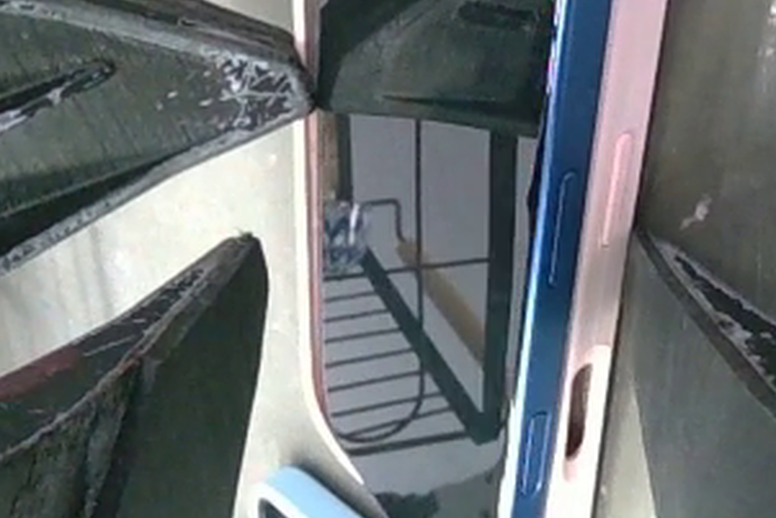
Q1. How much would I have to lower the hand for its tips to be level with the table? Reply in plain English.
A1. I'd estimate 0.023 m.

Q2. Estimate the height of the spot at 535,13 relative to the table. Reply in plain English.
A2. It's 0.016 m up.

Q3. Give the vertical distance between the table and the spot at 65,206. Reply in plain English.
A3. Its height is 0.054 m.

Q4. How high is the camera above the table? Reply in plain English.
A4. It's 0.108 m up.

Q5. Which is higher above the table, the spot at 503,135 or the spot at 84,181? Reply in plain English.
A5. The spot at 84,181 is higher.

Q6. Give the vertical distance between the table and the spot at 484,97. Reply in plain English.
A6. It's 0.015 m up.

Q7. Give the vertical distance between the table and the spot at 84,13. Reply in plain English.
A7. Its height is 0.048 m.

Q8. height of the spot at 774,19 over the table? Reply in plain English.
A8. It's 0.000 m up.

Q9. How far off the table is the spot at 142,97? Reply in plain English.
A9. It's 0.040 m up.

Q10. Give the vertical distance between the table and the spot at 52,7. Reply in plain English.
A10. Its height is 0.052 m.

